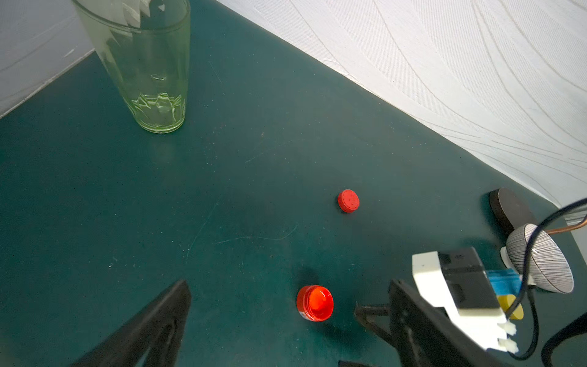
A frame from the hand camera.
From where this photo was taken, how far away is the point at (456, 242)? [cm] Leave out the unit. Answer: 38.1
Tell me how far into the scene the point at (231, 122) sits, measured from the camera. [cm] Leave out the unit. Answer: 31.2
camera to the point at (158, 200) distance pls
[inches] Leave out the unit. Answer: 9.2
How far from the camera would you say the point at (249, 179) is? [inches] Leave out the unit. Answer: 11.1
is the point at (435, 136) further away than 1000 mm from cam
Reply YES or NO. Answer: NO.
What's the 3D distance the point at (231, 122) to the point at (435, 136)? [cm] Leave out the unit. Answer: 49.5
